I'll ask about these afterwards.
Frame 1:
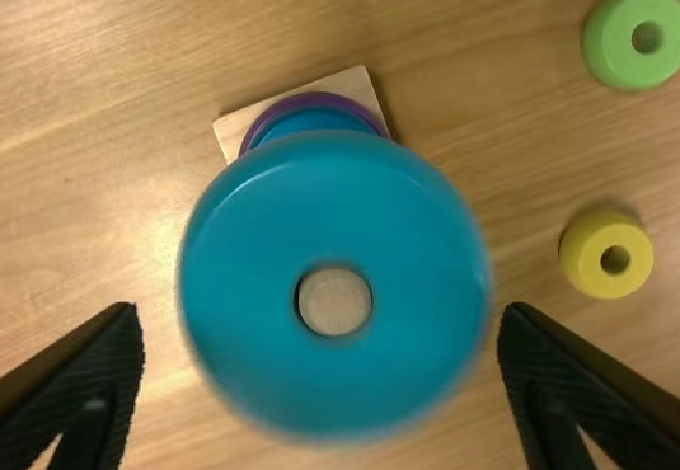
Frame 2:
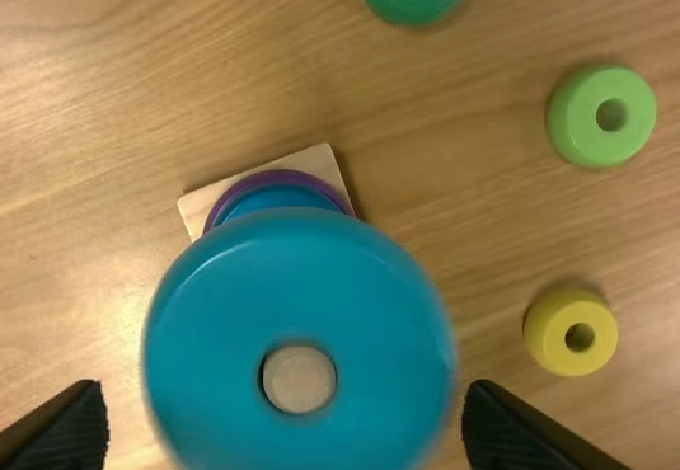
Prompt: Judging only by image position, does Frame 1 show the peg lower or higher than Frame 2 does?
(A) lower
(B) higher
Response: (B)

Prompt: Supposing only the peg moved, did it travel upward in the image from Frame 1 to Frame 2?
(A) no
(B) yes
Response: (A)

